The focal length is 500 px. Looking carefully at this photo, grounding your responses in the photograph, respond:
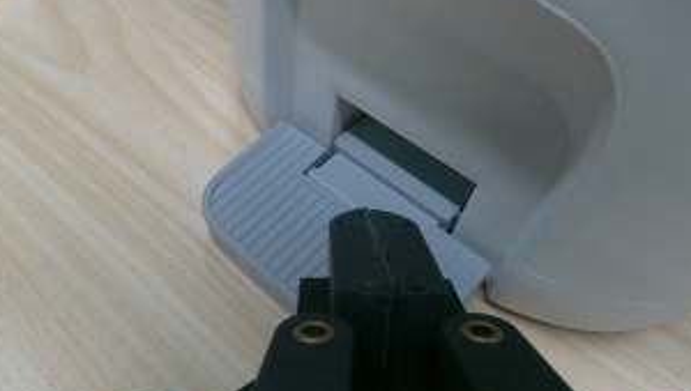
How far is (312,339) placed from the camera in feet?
0.220

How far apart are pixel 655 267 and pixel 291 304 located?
0.074 metres

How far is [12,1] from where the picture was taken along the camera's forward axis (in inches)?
7.39

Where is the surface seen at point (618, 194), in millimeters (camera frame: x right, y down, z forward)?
(46, 0, 86)

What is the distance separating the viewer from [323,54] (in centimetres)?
11.4

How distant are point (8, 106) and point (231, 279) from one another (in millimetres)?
95

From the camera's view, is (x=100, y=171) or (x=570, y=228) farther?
(x=100, y=171)

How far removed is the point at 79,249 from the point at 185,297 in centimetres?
3.1

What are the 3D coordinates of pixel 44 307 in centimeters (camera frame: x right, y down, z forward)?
(-7.0, 2.6, 11.2)

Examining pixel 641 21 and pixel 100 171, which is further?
pixel 100 171

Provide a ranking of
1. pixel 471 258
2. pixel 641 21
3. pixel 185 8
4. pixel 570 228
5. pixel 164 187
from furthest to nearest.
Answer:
1. pixel 185 8
2. pixel 164 187
3. pixel 471 258
4. pixel 570 228
5. pixel 641 21

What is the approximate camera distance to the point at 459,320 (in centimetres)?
7.2

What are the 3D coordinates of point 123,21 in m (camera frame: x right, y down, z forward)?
(-0.084, -0.065, 0.187)

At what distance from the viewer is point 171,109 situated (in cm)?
16.0

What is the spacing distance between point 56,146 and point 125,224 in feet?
0.124

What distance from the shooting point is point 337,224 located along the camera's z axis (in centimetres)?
10.1

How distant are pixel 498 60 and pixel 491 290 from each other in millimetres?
61

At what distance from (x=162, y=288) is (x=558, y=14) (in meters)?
0.100

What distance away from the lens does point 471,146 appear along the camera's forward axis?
10.1 cm

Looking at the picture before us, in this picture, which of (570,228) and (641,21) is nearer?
(641,21)

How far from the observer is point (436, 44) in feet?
0.294

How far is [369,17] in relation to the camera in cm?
9.7

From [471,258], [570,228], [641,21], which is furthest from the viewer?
[471,258]
